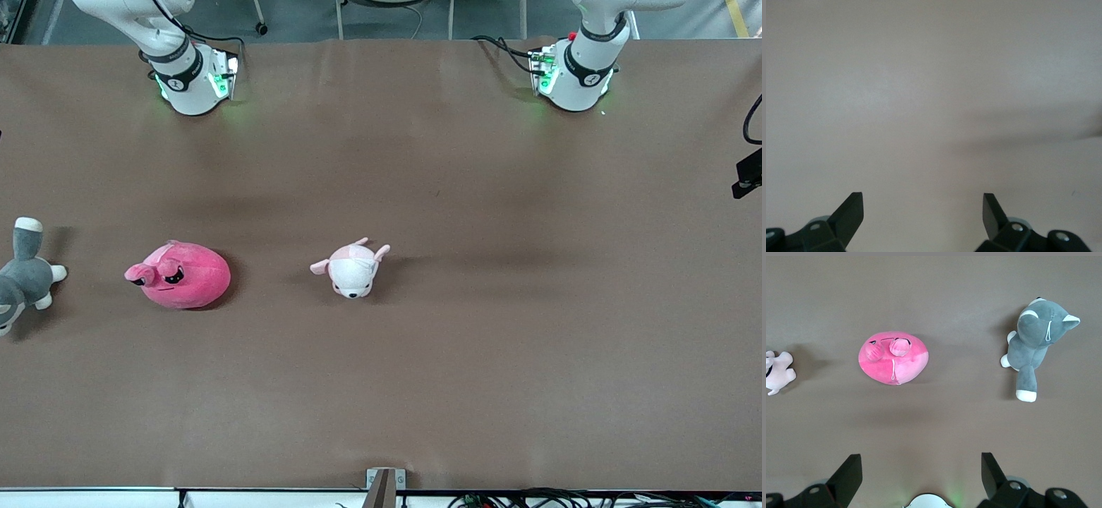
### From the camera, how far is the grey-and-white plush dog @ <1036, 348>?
52.0 cm

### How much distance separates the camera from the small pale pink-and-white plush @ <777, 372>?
60.7 cm

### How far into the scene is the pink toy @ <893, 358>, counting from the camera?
49.7 cm

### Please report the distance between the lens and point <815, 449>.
71.1 cm

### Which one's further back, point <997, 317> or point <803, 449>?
Point <803, 449>

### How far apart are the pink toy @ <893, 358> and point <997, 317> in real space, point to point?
34.3 cm

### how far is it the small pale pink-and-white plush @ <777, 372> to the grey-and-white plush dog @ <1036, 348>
74.2 cm

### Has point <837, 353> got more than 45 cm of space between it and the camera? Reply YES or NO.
YES

